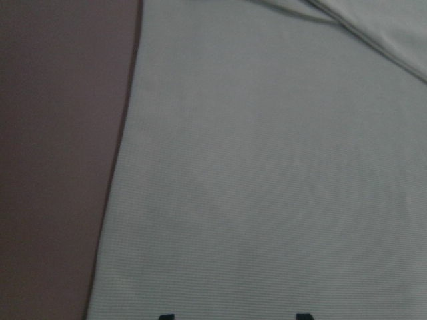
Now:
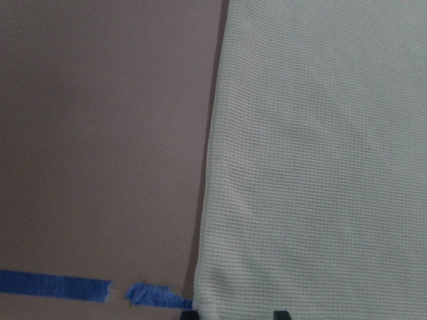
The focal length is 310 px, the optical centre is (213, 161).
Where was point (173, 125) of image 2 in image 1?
[71, 223]
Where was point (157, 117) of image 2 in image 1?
[57, 216]
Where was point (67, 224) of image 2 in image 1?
out of view
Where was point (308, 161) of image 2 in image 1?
[187, 249]
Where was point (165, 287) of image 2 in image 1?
out of view
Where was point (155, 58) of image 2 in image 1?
[59, 164]
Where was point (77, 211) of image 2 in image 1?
out of view
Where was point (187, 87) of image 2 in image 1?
[86, 189]
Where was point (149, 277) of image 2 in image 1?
out of view
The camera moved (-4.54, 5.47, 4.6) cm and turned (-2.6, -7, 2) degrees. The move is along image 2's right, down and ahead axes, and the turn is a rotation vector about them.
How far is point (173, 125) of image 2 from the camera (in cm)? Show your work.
Match in image 1: (71, 223)
Lens distortion: small
With the camera's turn undone = (71, 223) rotated by (2.6, 7, -2) degrees = (117, 210)
Disparity in y = 210 - 125 = 85 px
Pixels from centre = 210 - 161 = 49 px
Depth = (focal length × move down - pixels from centre × move ahead) / disparity = (310 × 5.47 - 49 × 4.6) / 85 = (1695.7 - 225.4) / 85 = 1470.3 / 85 = 17.3 cm
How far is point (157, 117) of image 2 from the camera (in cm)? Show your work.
Match in image 1: (57, 216)
Lens distortion: small
With the camera's turn undone = (57, 216) rotated by (2.6, 7, -2) degrees = (104, 204)
Disparity in y = 204 - 117 = 87 px
Pixels from centre = 204 - 161 = 43 px
Depth = (focal length × move down - pixels from centre × move ahead) / disparity = (310 × 5.47 - 43 × 4.6) / 87 = (1695.7 - 197.8) / 87 = 1497.9 / 87 = 17.2 cm
